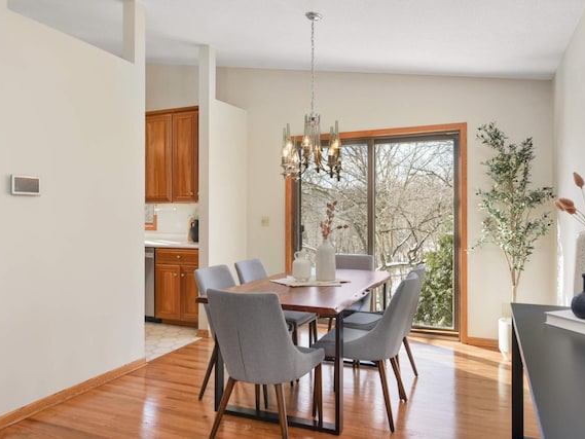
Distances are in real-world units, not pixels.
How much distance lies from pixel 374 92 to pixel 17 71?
11.0 feet

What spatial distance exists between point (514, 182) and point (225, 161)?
114 inches

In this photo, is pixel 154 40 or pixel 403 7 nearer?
pixel 403 7

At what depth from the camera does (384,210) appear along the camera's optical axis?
5.12 meters

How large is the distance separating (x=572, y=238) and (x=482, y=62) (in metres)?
1.67

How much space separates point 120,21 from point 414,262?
3665mm

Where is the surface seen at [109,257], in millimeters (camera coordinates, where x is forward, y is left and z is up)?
(3649, 1394, -290)

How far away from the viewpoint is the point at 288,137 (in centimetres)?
355

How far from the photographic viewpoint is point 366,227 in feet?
17.0

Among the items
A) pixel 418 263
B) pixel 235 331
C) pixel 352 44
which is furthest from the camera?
pixel 418 263

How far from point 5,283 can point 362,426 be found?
227 centimetres

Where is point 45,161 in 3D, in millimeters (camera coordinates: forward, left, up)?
(3098, 1592, 372)

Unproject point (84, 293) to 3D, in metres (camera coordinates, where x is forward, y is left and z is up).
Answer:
(3.42, 1.48, -0.53)

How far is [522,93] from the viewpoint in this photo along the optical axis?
14.5ft

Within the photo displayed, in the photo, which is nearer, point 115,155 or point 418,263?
point 115,155

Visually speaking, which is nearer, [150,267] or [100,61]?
[100,61]

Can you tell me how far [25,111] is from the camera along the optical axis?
2.95 m

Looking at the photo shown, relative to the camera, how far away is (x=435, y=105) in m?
4.78

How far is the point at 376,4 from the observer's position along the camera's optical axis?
3102 millimetres

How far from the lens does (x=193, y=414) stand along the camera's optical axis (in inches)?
118

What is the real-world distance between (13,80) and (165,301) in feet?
9.92

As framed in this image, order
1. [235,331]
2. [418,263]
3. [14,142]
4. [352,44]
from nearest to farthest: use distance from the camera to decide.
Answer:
[235,331]
[14,142]
[352,44]
[418,263]

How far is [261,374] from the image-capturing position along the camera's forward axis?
2.46m
